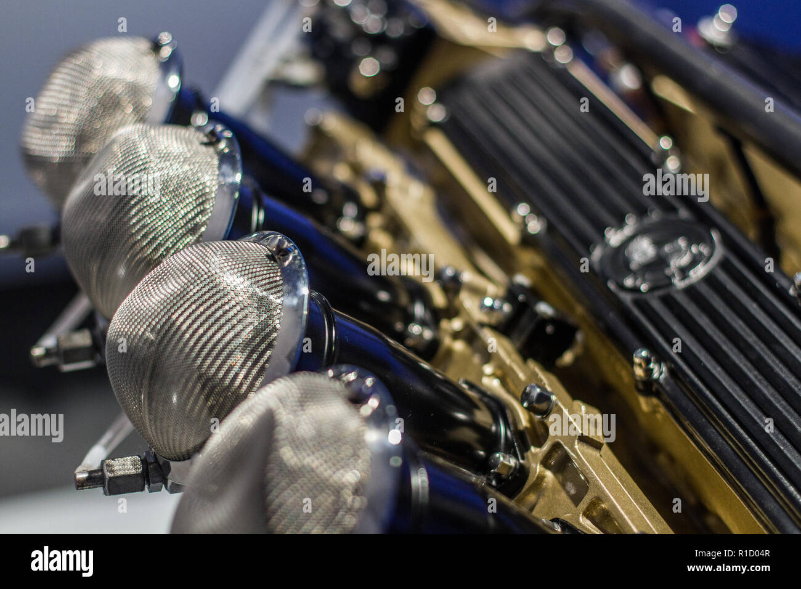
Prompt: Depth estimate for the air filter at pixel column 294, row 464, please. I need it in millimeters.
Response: About 412 mm.

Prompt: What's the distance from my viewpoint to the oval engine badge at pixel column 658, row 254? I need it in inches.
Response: About 23.9 in.

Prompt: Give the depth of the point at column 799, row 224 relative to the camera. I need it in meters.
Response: About 0.652 m.

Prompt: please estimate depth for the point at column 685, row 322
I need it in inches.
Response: About 22.3 in.

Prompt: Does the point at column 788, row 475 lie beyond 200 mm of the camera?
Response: Yes.

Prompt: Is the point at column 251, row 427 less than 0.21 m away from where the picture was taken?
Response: No.

